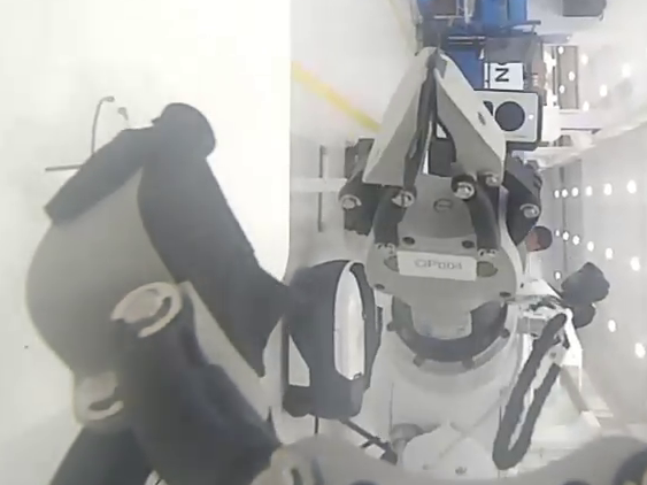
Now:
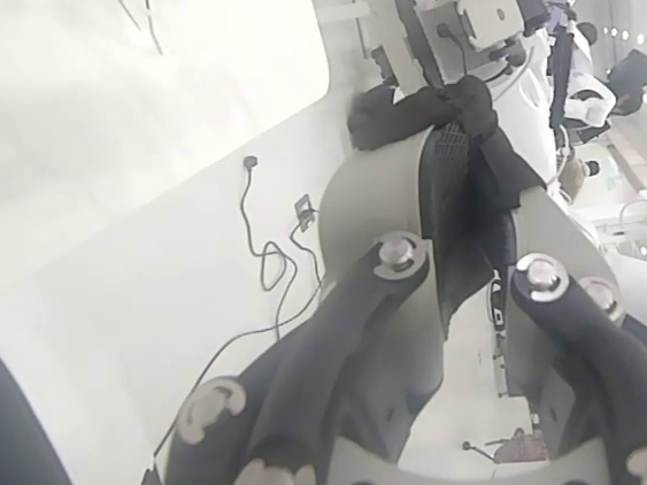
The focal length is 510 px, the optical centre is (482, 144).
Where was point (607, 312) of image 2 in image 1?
moved
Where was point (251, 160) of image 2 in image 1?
hidden
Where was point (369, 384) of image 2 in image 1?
moved
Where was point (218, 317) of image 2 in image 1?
out of view
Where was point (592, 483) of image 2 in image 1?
on the gripper
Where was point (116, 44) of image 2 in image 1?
hidden
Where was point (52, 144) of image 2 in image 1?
out of view
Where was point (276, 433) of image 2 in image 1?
on the gripper
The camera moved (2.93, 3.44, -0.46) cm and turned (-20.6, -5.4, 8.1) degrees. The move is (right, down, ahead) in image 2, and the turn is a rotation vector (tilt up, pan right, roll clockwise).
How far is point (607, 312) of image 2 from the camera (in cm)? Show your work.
Same point in image 1: it moved, so can't triangulate
Depth ≈ 9.0 cm
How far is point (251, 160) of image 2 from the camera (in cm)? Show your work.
Same point in image 1: hidden, so can't triangulate
Depth ≈ 168.6 cm
